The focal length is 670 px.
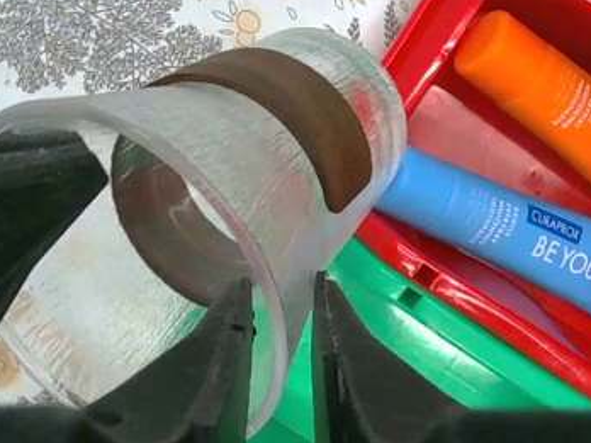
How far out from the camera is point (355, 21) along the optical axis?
302 millimetres

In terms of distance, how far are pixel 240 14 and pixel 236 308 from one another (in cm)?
21.2

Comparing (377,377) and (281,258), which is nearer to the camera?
(377,377)

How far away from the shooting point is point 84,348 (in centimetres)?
33.5

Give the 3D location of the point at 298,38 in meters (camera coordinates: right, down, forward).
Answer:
(0.001, -0.056, 0.203)

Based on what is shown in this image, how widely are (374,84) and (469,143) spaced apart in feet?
0.40

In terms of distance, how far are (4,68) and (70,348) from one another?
0.462 feet

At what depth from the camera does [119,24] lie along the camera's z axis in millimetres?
307

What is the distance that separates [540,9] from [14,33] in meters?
0.23

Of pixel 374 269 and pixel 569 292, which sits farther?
pixel 569 292

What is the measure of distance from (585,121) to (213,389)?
220mm

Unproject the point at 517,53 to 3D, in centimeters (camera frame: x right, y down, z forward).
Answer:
(8.1, -6.2, 24.4)

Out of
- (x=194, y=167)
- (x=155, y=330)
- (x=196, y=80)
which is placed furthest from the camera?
(x=155, y=330)

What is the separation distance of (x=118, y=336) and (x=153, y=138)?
23.2cm

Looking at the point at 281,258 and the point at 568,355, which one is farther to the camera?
the point at 568,355

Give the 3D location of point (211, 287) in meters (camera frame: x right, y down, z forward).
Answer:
(-0.023, 0.018, 0.181)

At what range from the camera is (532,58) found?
9.68 inches

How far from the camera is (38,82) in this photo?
1.028 ft

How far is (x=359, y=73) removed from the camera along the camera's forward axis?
19.1 cm

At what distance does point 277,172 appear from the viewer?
14.0 centimetres

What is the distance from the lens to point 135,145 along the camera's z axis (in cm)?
16.3

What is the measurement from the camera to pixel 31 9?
30.7 cm

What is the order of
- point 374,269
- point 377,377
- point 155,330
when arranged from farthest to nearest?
point 155,330
point 374,269
point 377,377
